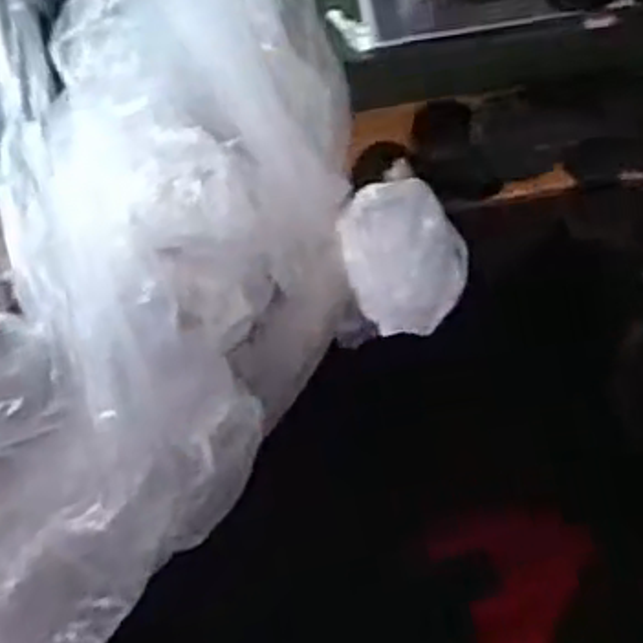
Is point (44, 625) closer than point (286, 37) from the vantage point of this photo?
No

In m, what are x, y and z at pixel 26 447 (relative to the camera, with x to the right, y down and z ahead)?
(-0.112, 0.048, 0.433)

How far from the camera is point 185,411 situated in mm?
433

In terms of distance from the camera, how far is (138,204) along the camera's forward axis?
0.396 metres

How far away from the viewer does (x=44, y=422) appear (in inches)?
16.94

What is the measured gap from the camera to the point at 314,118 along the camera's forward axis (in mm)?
404

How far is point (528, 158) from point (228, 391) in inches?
6.27

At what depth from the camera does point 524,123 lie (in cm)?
45.8

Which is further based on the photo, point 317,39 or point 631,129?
point 631,129

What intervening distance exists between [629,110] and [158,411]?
0.768ft

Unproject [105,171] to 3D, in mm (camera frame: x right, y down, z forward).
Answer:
(-77, -54, 396)

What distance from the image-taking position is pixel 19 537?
44.4 centimetres

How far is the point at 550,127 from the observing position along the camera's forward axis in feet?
1.513

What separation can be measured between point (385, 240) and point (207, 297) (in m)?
0.086

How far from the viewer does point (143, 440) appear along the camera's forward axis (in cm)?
42.9

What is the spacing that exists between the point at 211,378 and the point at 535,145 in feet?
0.548

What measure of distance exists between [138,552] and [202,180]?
0.154 meters

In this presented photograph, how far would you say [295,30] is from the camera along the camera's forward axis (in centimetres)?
39.2

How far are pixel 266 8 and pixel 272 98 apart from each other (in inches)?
1.24

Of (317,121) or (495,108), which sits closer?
(317,121)

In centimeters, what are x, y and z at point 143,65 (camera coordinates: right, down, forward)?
(-6.1, -8.9, 38.3)
